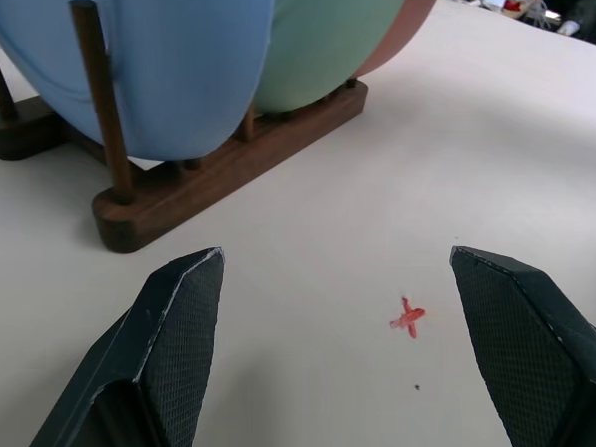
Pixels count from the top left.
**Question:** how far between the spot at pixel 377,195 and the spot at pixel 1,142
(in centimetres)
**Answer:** 19.4 cm.

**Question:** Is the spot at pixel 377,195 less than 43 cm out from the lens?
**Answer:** Yes.

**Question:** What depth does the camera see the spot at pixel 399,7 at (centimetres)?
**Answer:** 18.6 cm.

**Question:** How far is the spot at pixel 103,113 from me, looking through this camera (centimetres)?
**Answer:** 13.4 cm.

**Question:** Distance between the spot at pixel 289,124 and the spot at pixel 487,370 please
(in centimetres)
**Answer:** 17.7 cm.

